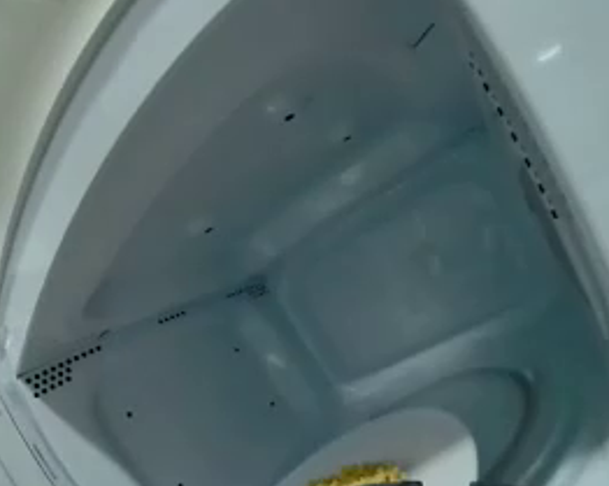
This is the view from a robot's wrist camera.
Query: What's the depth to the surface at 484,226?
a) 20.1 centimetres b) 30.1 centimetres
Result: b)
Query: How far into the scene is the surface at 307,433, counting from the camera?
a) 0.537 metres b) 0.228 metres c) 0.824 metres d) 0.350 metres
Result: d)
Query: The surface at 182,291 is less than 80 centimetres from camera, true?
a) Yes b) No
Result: a)
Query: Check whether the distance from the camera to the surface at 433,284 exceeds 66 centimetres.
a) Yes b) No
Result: b)
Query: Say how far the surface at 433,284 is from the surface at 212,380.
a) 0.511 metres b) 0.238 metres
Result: b)
